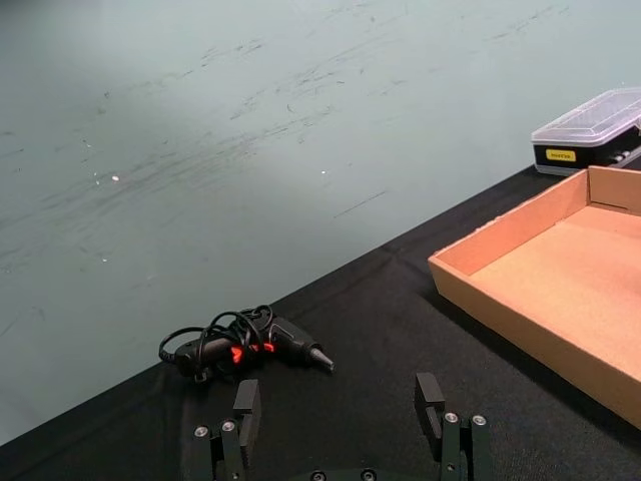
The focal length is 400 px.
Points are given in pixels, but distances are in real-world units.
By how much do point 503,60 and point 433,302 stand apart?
61.8cm

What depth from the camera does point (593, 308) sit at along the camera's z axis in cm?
28.3

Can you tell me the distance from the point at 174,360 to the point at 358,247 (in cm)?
49.2

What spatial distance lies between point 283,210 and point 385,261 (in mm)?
313

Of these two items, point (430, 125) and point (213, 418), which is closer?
point (213, 418)

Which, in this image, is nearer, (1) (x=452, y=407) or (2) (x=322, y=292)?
(1) (x=452, y=407)

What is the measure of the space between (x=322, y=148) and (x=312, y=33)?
187mm

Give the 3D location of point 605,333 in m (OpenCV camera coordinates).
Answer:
(0.190, 0.066, 0.262)

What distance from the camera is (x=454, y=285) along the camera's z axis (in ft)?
1.068

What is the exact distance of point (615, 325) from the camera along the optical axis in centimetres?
26.5

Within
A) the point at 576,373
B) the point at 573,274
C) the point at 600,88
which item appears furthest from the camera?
the point at 600,88

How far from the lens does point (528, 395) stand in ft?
0.810

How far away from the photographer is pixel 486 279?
1.167 feet

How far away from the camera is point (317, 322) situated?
39.4 centimetres

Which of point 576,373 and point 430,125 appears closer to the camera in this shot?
point 576,373

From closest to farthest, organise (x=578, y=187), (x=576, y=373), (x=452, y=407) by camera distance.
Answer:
(x=576, y=373)
(x=452, y=407)
(x=578, y=187)

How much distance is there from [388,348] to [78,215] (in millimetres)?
542

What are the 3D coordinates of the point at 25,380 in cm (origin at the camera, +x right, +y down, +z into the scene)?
(-51.0, 25.0, 67.2)

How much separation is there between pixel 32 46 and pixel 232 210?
0.360 metres

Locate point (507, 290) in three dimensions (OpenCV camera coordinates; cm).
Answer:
(15.7, 4.7, 33.2)

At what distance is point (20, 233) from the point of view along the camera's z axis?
60.3 cm

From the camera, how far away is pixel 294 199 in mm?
719

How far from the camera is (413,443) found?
0.808 feet
